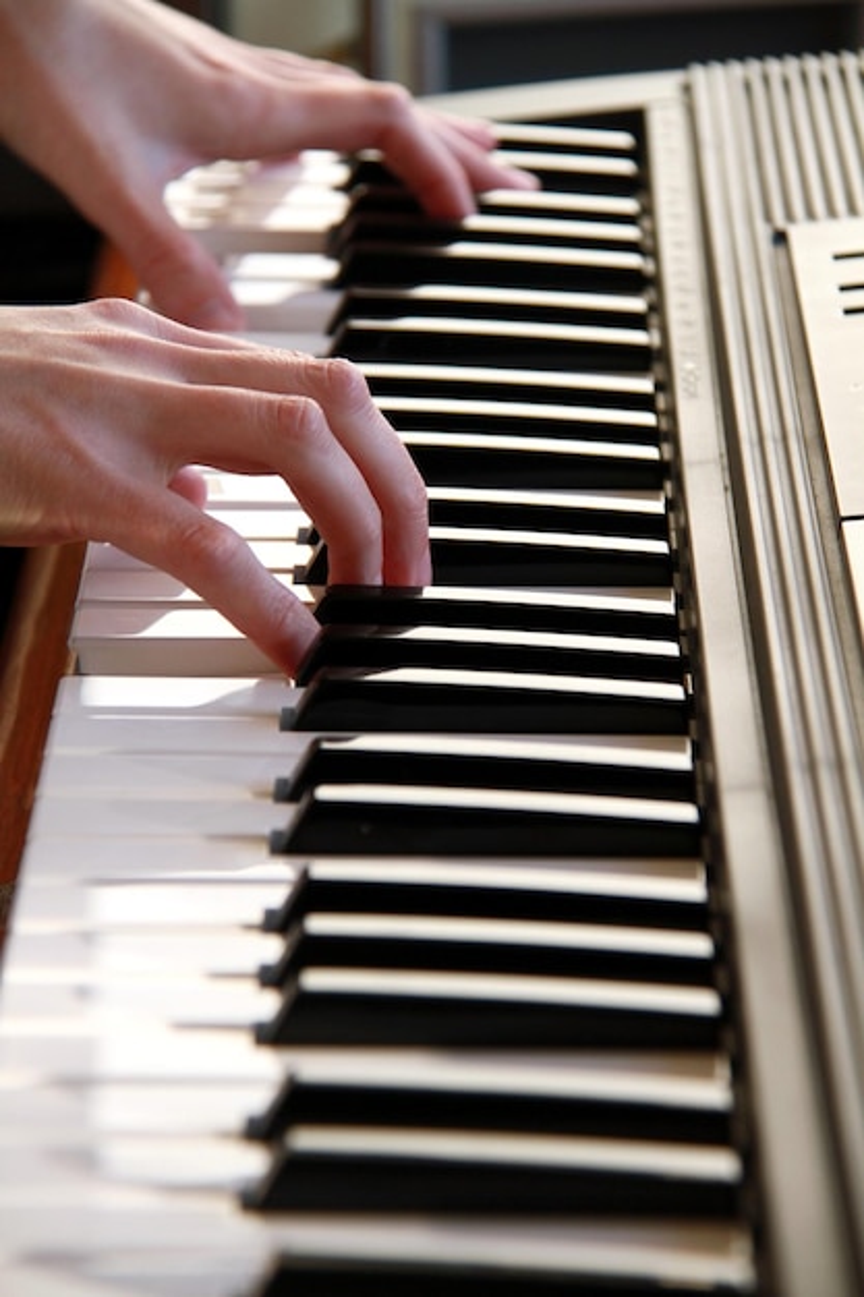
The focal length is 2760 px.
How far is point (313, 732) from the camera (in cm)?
61.0
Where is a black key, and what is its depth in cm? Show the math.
Pixel: (494, 1175)
Edges: (270, 1171), (738, 1179)
Apparent size = sqrt((738 - 270)^2 + (1179 - 1171)^2) = 468 px
Physical size: about 8.7 cm
Depth = focal length * physical size / apparent size = 2760 * 8.7 / 468 = 51.3 cm
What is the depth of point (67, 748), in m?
0.606
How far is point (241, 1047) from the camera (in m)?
0.538
